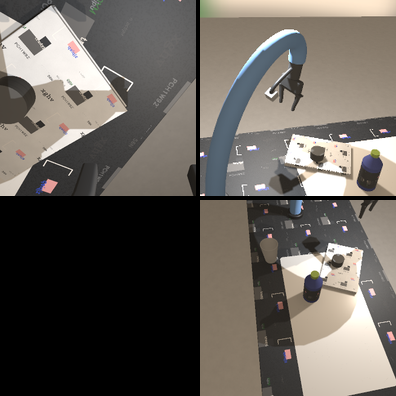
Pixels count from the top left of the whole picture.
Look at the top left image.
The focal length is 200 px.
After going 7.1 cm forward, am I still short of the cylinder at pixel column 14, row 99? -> yes
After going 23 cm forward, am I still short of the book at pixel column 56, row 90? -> no
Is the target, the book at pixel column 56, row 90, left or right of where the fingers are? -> left
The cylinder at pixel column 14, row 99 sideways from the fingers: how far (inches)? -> Around 5.8 in left.
